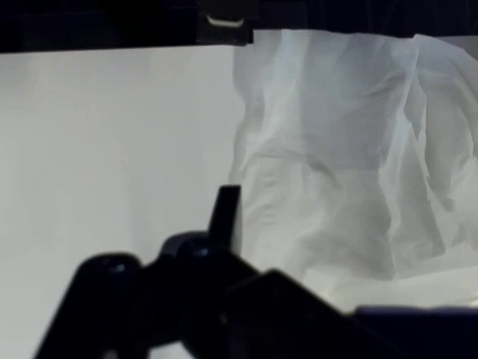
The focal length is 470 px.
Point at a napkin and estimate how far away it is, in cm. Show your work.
Location: (346, 138)
Edge pixels: (407, 277), (416, 37)
Size in pixels = √((416 - 407)² + (277 - 37)²) = 240 px
Actual size ≈ 15.4 cm
Distance from the camera = focal length × actual size / size in pixels = 470 × 15.4 / 240 = 30.2 cm
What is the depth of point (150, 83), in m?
0.270
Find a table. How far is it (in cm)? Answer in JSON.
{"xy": [24, 174], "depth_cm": 26.4}
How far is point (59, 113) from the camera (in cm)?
26.4
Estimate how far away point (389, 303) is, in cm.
31.1
